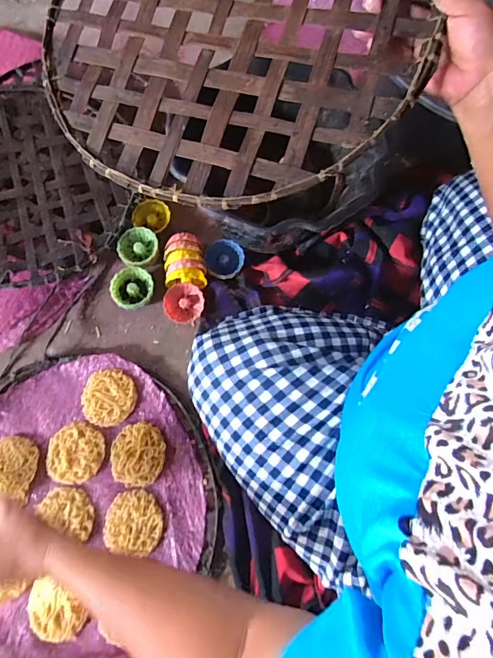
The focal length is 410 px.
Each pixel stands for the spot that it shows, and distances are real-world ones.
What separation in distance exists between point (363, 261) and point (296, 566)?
0.440 metres

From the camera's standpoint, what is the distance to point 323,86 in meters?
0.330

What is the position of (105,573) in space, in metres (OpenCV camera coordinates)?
(-0.128, 0.211, 0.404)

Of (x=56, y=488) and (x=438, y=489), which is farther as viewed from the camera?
(x=56, y=488)

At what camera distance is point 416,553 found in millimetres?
209

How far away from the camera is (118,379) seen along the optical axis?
61.4cm

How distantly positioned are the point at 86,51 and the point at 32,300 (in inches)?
15.14

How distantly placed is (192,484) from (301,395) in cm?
22.9

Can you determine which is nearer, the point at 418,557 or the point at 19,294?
the point at 418,557

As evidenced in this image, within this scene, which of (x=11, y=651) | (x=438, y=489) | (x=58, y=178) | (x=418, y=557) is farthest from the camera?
(x=58, y=178)

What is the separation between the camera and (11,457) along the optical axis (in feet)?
1.891

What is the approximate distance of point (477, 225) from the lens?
0.548 metres

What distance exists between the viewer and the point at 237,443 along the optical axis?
49.6 centimetres

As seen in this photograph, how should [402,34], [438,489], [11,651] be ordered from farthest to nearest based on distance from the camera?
[11,651] > [402,34] > [438,489]

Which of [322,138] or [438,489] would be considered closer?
[438,489]

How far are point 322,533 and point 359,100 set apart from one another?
0.433 m

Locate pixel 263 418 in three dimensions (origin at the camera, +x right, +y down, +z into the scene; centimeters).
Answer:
(1.6, 9.2, 48.4)

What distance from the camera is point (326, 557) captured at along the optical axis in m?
0.494

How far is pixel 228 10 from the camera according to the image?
34.4 centimetres

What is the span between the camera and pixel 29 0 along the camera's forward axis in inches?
29.92

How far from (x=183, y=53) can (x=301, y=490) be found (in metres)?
0.463

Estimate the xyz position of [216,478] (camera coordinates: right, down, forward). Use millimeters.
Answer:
(-44, 194, 602)

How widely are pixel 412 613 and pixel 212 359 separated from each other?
334 millimetres
